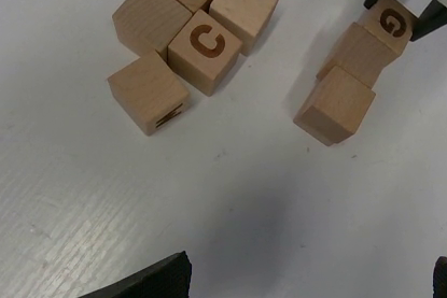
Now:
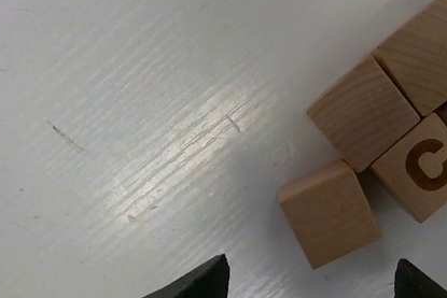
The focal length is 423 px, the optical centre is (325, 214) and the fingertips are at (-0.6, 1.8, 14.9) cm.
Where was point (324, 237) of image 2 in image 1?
[148, 98]
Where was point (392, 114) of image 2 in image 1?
[172, 12]
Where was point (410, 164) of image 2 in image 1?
[194, 41]
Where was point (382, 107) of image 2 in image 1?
[164, 7]
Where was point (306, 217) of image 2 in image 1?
[130, 85]
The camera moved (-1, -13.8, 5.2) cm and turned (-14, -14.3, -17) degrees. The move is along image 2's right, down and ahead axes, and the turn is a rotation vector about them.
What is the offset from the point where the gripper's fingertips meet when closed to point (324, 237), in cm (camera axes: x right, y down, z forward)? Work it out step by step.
Match in image 1: (148, 98)
Lens distortion: small
Corrected for the turn = (148, 98) rotated by (14, 14.3, 17) degrees = (307, -47)
Shift in y = -47 − 237 = -284 px
Pixels from centre = -47 − 214 = -261 px
Depth = (focal length × move down − pixels from centre × move ahead) / shift = (423 × (-13.8) − (-261) × 5.2) / (-284) = (-5837.4 − (-1357.2)) / (-284) = -4480.2 / (-284) = 15.8 cm
Right of the camera = (x − centre x) × depth / focal length = (324 − 325) × 15.8 / 423 = 0.0 cm
Down from the camera = (y − centre y) × depth / focal length = (237 − 214) × 15.8 / 423 = 0.9 cm
Offset = (right, down, depth) − fingertips = (0.0, 0.9, 15.8) − (-0.6, 1.8, 14.9) = (0.6, -0.9, 0.9) cm
If I closed now, would that point be between the fingertips? maybe
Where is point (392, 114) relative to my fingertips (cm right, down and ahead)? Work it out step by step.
Match in image 1: (172, 12)
Lens distortion: small
Corrected for the turn = (172, 12) rotated by (14, 14.3, 17) degrees = (356, -148)
Shift in y = -148 − 114 = -262 px
Pixels from centre = -148 − 214 = -362 px
Depth = (focal length × move down − pixels from centre × move ahead) / shift = (423 × (-13.8) − (-362) × 5.2) / (-262) = (-5837.4 − (-1882.4)) / (-262) = -3955 / (-262) = 15.1 cm
Right of the camera = (x − centre x) × depth / focal length = (392 − 325) × 15.1 / 423 = 2.4 cm
Down from the camera = (y − centre y) × depth / focal length = (114 − 214) × 15.1 / 423 = -3.6 cm
Offset = (right, down, depth) − fingertips = (2.4, -3.6, 15.1) − (-0.6, 1.8, 14.9) = (3.0, -5.4, 0.2) cm
If I closed now, would that point be between the fingertips? no
